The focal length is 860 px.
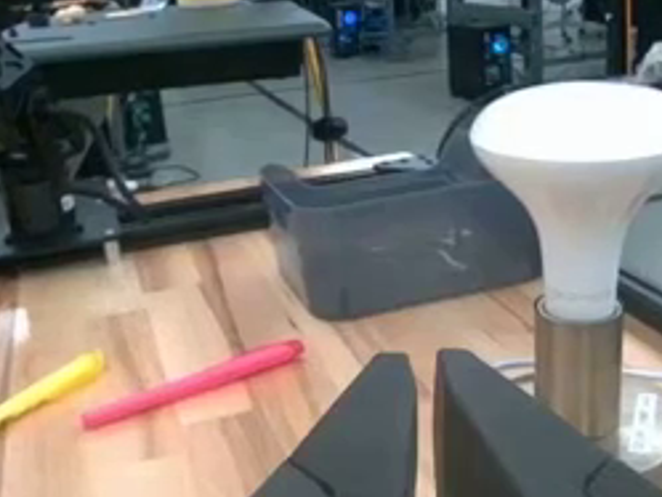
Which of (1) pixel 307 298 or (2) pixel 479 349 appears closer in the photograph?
(2) pixel 479 349

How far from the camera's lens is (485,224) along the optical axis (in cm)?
58.9

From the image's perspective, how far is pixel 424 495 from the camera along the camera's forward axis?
0.097 metres

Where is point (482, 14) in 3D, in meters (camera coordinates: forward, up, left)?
(5.330, 1.459, -0.947)

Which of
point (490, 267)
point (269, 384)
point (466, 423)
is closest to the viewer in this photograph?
point (466, 423)

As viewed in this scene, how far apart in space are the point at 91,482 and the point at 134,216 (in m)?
0.384

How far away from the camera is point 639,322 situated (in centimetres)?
54.2

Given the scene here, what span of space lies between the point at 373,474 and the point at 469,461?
16mm

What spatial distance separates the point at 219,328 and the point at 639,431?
11.48 inches

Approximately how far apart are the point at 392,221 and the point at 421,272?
45mm

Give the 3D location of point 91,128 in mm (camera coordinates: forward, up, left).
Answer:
(754, 105, 209)

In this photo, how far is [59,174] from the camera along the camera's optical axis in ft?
2.386

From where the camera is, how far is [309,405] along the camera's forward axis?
19.02 inches

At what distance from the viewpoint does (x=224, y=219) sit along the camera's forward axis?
2.547 ft

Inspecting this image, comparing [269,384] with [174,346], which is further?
[174,346]

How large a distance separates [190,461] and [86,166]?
57.1cm

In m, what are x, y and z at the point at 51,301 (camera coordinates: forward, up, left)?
(0.658, -0.040, 0.212)

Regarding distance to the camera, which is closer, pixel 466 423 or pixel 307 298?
pixel 466 423

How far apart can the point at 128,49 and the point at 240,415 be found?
64.5 cm

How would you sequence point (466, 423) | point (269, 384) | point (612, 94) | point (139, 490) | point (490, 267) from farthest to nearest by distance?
1. point (490, 267)
2. point (269, 384)
3. point (139, 490)
4. point (612, 94)
5. point (466, 423)

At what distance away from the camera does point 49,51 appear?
3.277 feet

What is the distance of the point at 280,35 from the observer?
1.028m

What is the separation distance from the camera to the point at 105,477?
0.432 metres
